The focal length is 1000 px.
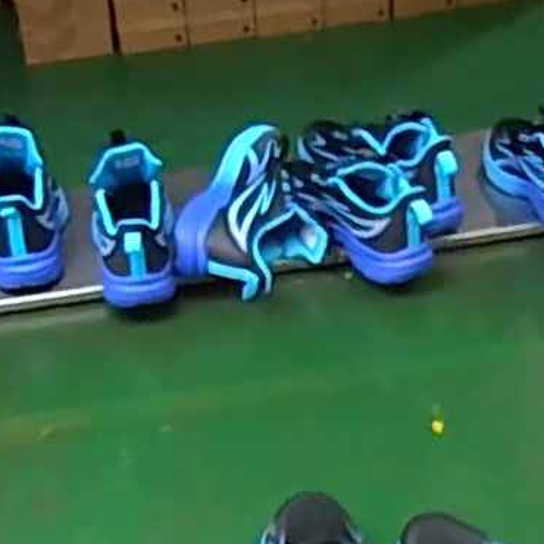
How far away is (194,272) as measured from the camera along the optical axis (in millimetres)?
1065

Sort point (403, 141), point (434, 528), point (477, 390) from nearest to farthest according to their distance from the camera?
point (434, 528) → point (477, 390) → point (403, 141)

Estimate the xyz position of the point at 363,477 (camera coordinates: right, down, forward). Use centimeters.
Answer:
(7.7, 17.8, 90.8)

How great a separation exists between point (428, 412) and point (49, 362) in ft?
1.330

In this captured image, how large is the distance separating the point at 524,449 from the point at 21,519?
0.447 metres

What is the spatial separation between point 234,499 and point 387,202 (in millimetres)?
360

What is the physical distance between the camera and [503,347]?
1076 mm

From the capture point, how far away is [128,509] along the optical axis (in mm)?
867

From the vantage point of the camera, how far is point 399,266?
1093mm

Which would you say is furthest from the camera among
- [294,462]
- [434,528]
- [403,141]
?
[403,141]

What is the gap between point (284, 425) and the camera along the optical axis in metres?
0.943

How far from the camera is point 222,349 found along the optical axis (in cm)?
111.2

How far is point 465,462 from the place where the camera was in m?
0.927

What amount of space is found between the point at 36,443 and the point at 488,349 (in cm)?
47.4

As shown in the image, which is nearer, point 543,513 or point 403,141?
point 543,513

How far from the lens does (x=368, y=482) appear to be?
90.2 cm

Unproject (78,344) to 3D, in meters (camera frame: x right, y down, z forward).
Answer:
(-0.214, 0.081, 1.096)

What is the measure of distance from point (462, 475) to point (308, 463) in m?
0.132

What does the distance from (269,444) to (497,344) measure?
0.291m

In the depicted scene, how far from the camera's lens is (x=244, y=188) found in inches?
44.29

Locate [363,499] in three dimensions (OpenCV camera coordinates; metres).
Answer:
(0.076, 0.193, 0.889)

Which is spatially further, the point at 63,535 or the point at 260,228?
the point at 260,228

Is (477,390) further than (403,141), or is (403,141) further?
(403,141)
